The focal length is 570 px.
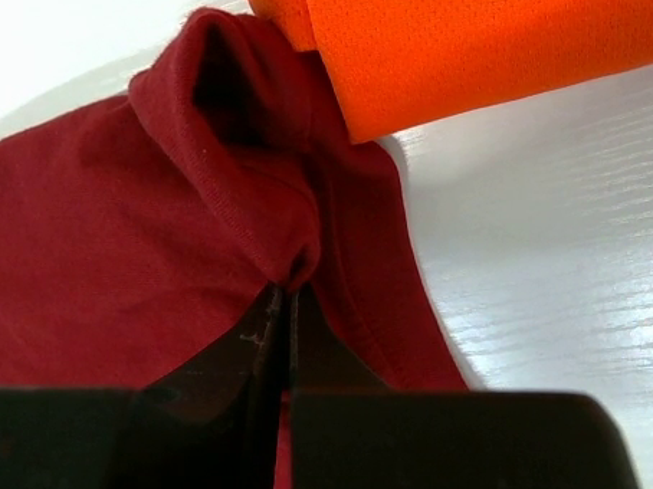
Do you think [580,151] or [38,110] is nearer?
[580,151]

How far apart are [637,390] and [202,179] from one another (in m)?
0.13

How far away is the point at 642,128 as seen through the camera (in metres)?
0.13

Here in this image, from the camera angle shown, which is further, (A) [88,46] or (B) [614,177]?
(A) [88,46]

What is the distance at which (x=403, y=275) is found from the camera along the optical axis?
159 millimetres

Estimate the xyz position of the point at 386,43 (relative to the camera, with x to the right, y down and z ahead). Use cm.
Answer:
(1.2, -4.2, 11.6)

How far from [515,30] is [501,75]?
1.0 centimetres

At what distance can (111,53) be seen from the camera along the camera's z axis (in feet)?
0.54

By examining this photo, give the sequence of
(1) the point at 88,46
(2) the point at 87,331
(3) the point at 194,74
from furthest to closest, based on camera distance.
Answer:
(2) the point at 87,331 → (1) the point at 88,46 → (3) the point at 194,74

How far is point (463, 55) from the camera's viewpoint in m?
0.11

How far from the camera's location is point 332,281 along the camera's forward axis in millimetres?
158

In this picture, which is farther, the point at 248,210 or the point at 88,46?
the point at 88,46

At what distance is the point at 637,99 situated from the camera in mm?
128

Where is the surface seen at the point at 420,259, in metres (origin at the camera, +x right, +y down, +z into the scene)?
(0.026, 0.004, 0.159)

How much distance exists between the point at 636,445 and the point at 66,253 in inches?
7.07

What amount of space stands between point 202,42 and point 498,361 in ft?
0.38

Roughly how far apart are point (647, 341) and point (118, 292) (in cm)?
15.4

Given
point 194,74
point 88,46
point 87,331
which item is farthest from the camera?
point 87,331

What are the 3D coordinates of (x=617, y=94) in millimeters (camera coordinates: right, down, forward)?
(67, -35, 129)

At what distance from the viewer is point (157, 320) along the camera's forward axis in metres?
0.18

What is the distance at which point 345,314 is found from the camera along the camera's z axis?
162 millimetres

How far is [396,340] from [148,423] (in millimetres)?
131

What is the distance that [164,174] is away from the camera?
0.515 ft
